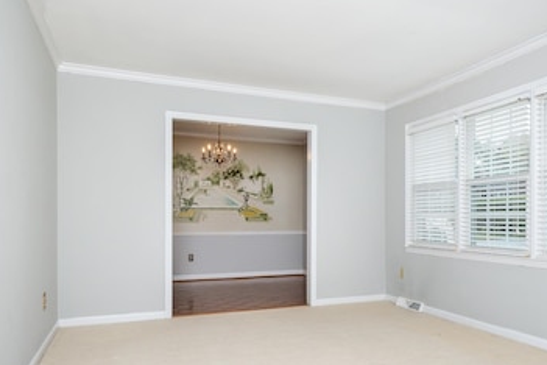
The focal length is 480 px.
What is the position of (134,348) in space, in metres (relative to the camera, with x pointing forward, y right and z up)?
(3.89, -1.10, -1.34)

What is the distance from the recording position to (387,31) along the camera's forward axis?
3.78 metres

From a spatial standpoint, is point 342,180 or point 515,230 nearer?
point 515,230

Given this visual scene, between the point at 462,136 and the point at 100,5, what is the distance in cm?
335

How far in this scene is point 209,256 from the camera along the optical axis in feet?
28.8

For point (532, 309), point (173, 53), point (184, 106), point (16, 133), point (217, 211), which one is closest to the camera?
point (16, 133)

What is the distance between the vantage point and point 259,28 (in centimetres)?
380

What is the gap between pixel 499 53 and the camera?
4082 millimetres

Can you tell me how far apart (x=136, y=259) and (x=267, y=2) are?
293 cm

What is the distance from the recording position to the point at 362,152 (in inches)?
233

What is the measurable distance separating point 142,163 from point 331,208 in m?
2.19

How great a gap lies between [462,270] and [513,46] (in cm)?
211

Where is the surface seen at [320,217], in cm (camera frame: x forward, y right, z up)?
(568, 58, -43)

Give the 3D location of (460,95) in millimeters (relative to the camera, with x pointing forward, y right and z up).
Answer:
(4683, 1898, 869)

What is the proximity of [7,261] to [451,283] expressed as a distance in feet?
12.5

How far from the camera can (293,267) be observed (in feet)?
30.4

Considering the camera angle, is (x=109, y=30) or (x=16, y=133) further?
(x=109, y=30)

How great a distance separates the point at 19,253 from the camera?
2.99m

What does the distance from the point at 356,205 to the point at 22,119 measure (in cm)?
376

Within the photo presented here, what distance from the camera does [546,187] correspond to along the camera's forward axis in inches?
144

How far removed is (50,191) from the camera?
14.3 ft

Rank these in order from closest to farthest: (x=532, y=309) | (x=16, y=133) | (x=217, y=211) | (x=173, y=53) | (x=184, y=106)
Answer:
1. (x=16, y=133)
2. (x=532, y=309)
3. (x=173, y=53)
4. (x=184, y=106)
5. (x=217, y=211)

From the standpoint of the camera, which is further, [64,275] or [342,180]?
[342,180]
